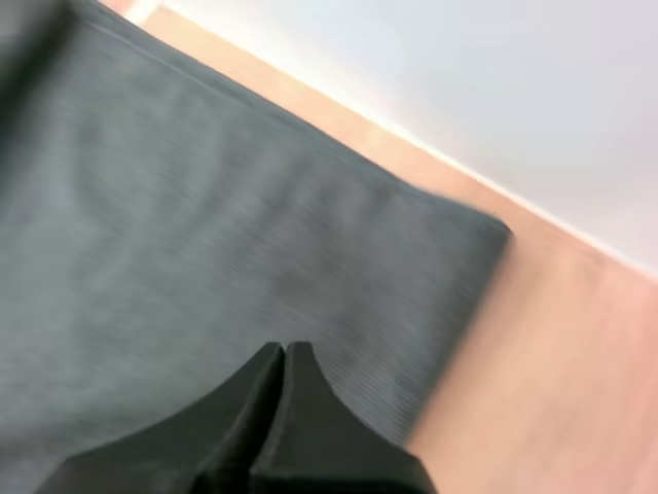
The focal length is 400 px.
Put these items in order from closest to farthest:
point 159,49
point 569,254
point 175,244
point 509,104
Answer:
1. point 509,104
2. point 569,254
3. point 175,244
4. point 159,49

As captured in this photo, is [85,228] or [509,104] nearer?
[509,104]

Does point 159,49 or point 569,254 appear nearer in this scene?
point 569,254

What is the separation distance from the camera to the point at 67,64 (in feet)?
0.85

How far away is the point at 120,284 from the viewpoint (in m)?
0.21

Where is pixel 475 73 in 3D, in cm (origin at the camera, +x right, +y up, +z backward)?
(5.7, 7.1, -15.8)

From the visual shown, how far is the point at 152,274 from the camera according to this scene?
0.675 ft

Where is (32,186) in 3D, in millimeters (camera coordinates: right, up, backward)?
(-176, 37, -231)

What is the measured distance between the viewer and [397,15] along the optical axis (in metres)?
0.16

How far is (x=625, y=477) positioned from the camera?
6.15 inches

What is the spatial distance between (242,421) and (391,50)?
17.0cm

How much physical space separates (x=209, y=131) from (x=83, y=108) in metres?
0.09

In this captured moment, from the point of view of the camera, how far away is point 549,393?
0.555 feet

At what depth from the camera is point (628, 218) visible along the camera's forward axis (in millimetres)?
165

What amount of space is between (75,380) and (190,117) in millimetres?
154

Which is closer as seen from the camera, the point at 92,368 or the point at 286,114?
the point at 92,368

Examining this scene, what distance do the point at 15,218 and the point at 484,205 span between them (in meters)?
0.26

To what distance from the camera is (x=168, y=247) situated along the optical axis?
210mm

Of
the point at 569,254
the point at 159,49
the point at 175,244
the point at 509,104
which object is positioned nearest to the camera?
the point at 509,104

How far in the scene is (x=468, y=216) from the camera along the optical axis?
0.20 meters

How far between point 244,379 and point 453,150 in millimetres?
164

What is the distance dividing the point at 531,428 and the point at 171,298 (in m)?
0.18

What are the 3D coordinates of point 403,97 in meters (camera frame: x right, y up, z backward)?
(0.035, 0.078, -0.201)
